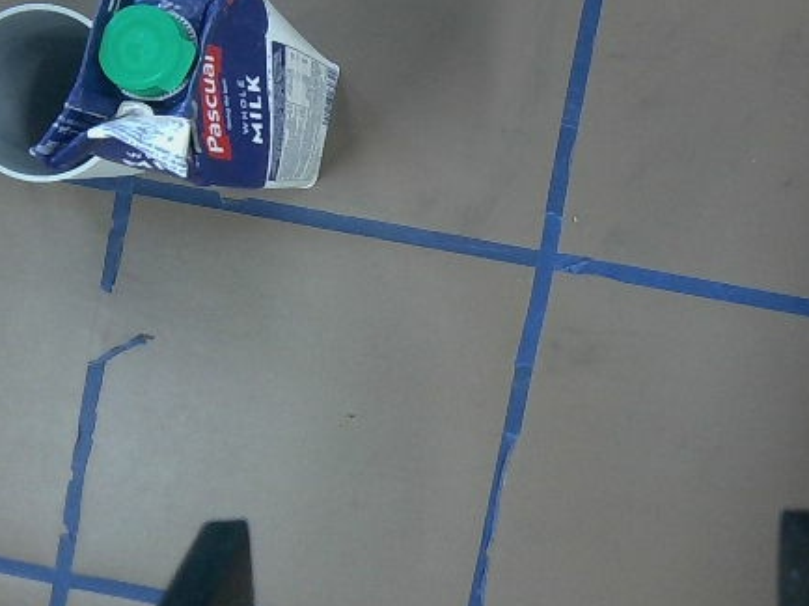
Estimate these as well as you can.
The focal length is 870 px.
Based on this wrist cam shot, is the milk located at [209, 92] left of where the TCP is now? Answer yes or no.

Yes.

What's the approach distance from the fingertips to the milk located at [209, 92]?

169 millimetres.

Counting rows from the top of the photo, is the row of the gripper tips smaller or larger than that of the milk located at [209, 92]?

Larger.

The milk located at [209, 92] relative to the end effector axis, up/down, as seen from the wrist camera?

87 millimetres up.

